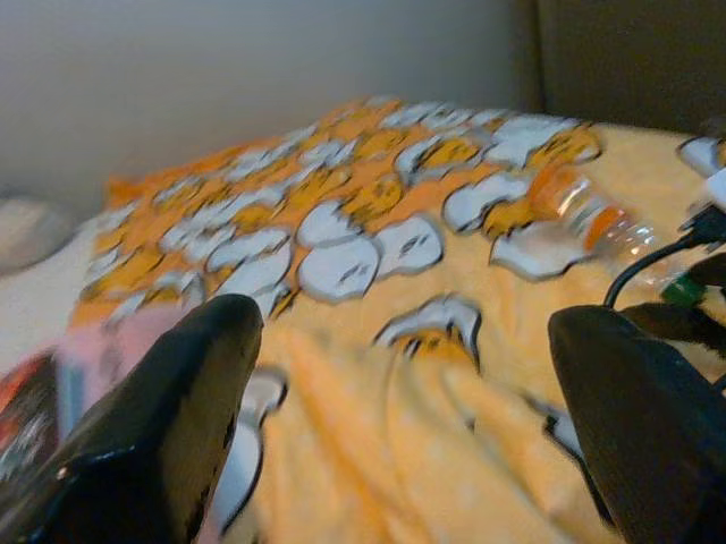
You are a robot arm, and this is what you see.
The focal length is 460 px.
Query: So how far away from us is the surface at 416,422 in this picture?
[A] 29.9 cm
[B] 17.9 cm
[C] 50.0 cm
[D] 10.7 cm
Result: [A] 29.9 cm
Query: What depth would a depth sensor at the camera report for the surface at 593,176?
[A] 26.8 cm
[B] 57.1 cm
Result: [B] 57.1 cm
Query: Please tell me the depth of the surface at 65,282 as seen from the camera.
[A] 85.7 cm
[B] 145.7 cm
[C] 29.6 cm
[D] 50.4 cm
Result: [A] 85.7 cm
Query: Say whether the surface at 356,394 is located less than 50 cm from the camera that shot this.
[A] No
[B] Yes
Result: [B] Yes
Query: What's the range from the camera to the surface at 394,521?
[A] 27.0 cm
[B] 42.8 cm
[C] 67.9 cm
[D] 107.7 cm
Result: [A] 27.0 cm
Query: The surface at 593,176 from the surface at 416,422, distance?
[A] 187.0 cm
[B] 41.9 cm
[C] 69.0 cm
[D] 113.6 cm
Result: [B] 41.9 cm
